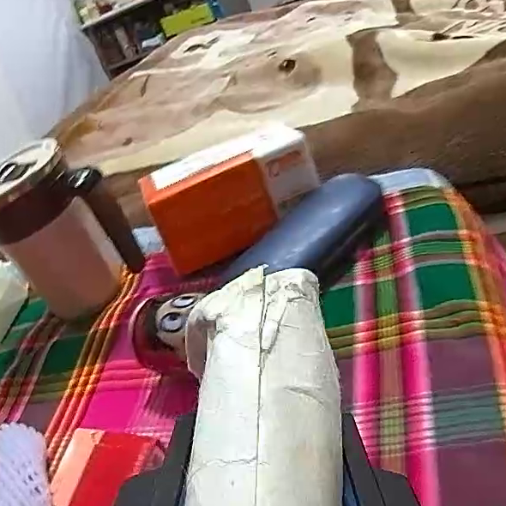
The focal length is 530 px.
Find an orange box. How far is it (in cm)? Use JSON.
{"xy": [224, 201], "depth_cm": 37.9}
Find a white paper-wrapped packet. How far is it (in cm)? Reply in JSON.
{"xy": [262, 462], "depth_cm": 8.6}
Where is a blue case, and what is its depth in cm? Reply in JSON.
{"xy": [314, 243], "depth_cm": 34.5}
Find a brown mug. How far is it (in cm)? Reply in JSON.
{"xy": [52, 231], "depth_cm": 37.2}
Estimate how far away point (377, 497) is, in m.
0.086
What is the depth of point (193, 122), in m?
0.916
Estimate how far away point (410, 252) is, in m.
0.337
